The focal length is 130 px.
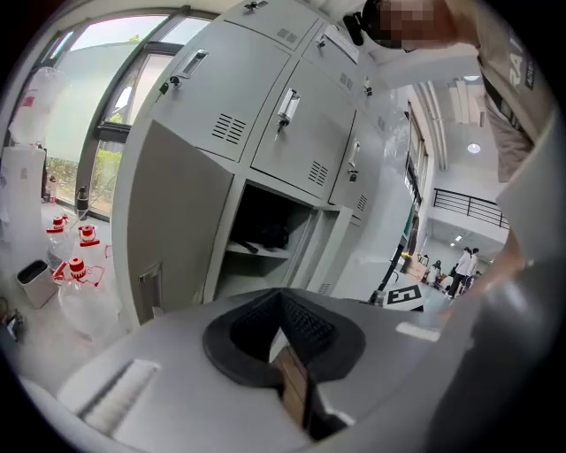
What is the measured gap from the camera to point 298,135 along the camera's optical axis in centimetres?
34.6

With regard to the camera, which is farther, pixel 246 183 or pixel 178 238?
pixel 246 183

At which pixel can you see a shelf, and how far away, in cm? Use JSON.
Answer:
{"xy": [262, 252], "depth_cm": 47.3}

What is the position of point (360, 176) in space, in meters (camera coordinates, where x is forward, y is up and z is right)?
(0.499, 0.203, 0.338)

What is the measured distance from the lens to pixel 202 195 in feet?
0.64

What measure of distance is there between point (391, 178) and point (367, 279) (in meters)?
0.59

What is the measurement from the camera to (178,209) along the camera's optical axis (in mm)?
143

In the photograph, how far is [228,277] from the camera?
0.59 m

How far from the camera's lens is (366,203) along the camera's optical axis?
1.872 ft

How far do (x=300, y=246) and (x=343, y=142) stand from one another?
42.1 cm

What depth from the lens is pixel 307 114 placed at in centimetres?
33.5

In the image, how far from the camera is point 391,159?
605 millimetres

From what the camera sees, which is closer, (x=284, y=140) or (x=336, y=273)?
(x=284, y=140)

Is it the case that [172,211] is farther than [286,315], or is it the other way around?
[172,211]

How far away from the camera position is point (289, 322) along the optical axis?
86mm

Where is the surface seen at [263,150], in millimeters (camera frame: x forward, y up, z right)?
(320, 191, -46)

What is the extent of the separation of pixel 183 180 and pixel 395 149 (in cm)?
104.3

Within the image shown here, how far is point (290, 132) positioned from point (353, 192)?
0.34 meters
